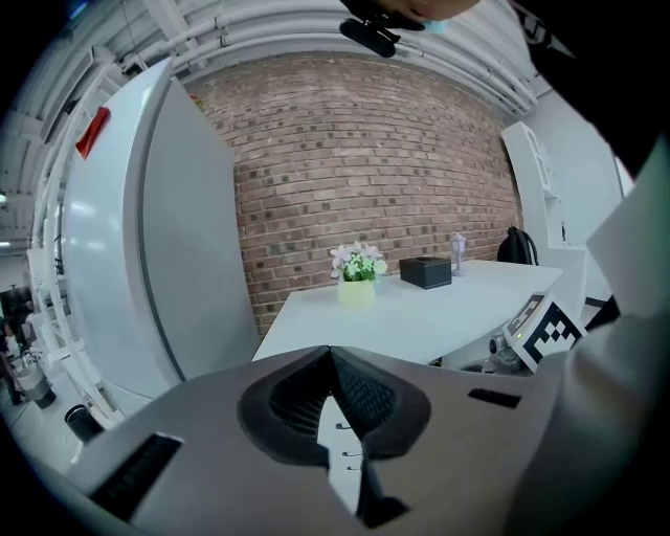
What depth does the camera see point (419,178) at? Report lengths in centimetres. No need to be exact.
It's about 81 cm away.

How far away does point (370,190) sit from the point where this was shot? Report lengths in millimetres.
782 mm, roughly.

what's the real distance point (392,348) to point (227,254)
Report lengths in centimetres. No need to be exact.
I get 64 cm.

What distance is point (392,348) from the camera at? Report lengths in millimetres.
I'd estimate 264 mm.

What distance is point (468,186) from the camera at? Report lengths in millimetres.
Somewhere near 862 mm.

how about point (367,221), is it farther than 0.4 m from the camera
Yes

